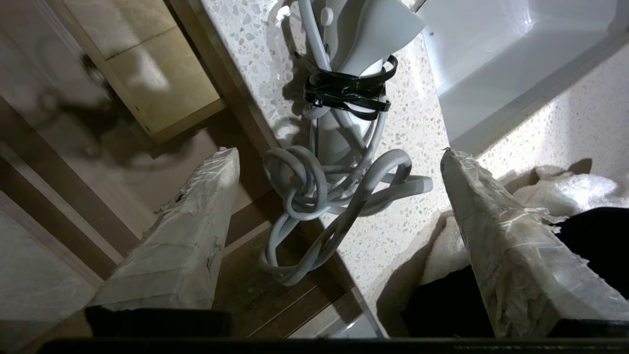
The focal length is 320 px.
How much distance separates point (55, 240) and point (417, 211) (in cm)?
57.8

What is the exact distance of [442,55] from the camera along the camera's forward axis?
40.2 centimetres

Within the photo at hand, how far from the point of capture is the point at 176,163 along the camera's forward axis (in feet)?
2.338

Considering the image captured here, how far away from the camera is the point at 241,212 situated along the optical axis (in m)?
0.811

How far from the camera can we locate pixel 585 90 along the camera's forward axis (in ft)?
1.092

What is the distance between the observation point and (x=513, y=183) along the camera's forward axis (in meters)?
0.323

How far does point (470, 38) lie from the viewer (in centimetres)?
41.1

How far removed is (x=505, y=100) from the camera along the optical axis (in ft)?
1.125

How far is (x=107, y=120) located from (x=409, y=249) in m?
0.636

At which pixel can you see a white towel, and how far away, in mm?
[565,189], 289 mm

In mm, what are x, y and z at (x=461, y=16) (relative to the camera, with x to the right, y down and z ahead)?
(188, -207, 400)

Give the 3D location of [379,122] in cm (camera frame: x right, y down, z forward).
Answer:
(3.5, -3.1, 17.2)

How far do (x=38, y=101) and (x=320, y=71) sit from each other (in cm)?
66.7

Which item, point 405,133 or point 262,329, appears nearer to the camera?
point 405,133

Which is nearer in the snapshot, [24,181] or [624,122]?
[624,122]

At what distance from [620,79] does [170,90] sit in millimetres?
943

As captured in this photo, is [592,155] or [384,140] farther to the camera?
[592,155]

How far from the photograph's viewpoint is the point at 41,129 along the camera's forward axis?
589 millimetres
